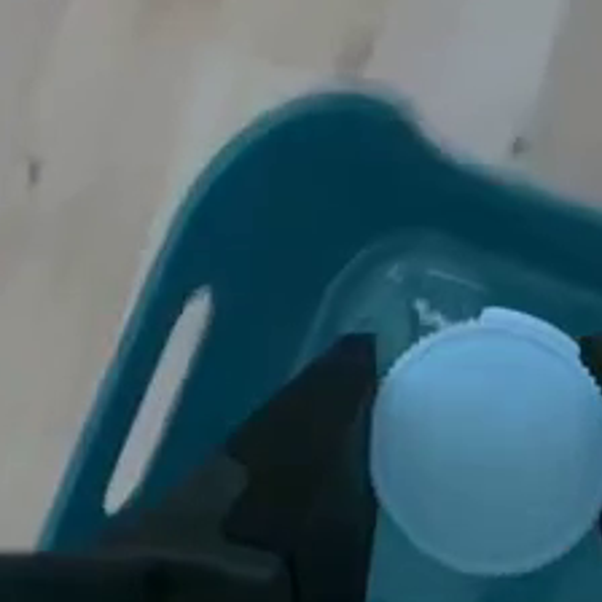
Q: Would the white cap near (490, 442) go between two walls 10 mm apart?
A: no
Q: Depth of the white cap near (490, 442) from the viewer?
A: 9.2 cm
